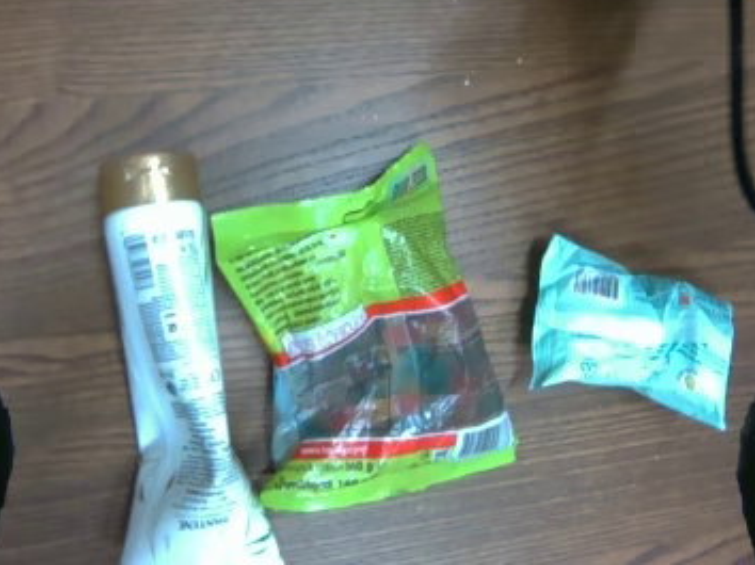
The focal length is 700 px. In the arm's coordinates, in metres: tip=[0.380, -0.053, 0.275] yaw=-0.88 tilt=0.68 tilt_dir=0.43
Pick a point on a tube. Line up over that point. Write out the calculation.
Tube: at (199, 523)
Spot straight below the gripper: (255, 346)
Offset right in the image ~ -0.024 m
Offset up in the image ~ -0.075 m
Image right, in the arm's axes = (cos(yaw), sin(yaw)) = (cos(-0.88), sin(-0.88)) = (0.637, -0.771)
Image up, in the arm's axes = (-sin(yaw), cos(yaw)) = (0.771, 0.637)
Move = offset right * image right + offset up * image up = -0.024 * (0.637, -0.771) + (-0.075) * (0.771, 0.637) = (-0.073, -0.029) m
Goal = tip + move = (0.380, -0.053) + (-0.073, -0.029) = (0.307, -0.082) m
Length of the move = sqrt((-0.073)**2 + (-0.029)**2) = 0.079 m
Lined up before the move (within 0.02 m)? 0.079 >= 0.02, so no
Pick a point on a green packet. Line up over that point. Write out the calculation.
Green packet: at (393, 425)
Spot straight below the gripper: (255, 346)
Offset right in the image ~ 0.067 m
Offset up in the image ~ -0.036 m
Image right, in the arm's axes = (cos(yaw), sin(yaw)) = (cos(-0.88), sin(-0.88)) = (0.637, -0.771)
Image up, in the arm's axes = (-sin(yaw), cos(yaw)) = (0.771, 0.637)
Move = offset right * image right + offset up * image up = 0.067 * (0.637, -0.771) + (-0.036) * (0.771, 0.637) = (0.015, -0.075) m
Goal = tip + move = (0.380, -0.053) + (0.015, -0.075) = (0.395, -0.128) m
Length of the move = sqrt(0.015**2 + (-0.075)**2) = 0.076 m
Lined up before the move (within 0.02 m)? 0.076 >= 0.02, so no
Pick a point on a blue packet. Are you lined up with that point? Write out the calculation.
Blue packet: at (630, 329)
Spot straight below the gripper: (255, 346)
Offset right in the image ~ 0.194 m
Offset up in the image ~ 0.011 m
Image right, in the arm's axes = (cos(yaw), sin(yaw)) = (cos(-0.88), sin(-0.88)) = (0.637, -0.771)
Image up, in the arm's axes = (-sin(yaw), cos(yaw)) = (0.771, 0.637)
Move = offset right * image right + offset up * image up = 0.194 * (0.637, -0.771) + 0.011 * (0.771, 0.637) = (0.132, -0.143) m
Goal = tip + move = (0.380, -0.053) + (0.132, -0.143) = (0.512, -0.196) m
Length of the move = sqrt(0.132**2 + (-0.143)**2) = 0.195 m
Lined up (within 0.02 m)? 0.195 >= 0.02, so no
